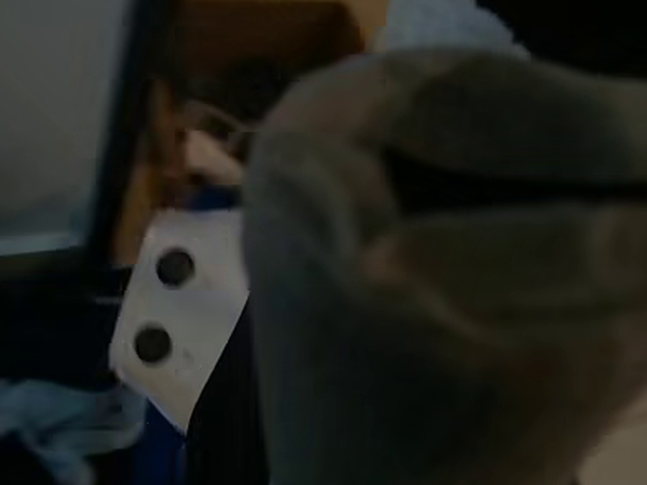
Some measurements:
Q: Depth ordering question: point (611, 324) in front of point (154, 12) relative to the camera? Reply YES or NO.
A: YES
Q: Depth ordering question: point (510, 332) in front of point (124, 78) relative to the camera? Reply YES or NO.
A: YES
Q: For this image, is point (416, 70) less than 0.06m away from the camera? Reply YES or NO.
A: NO
Q: Report the depth value at point (443, 73). [m]
A: 0.087
Q: Give the depth of point (530, 94) relative to the camera. [m]
A: 0.085
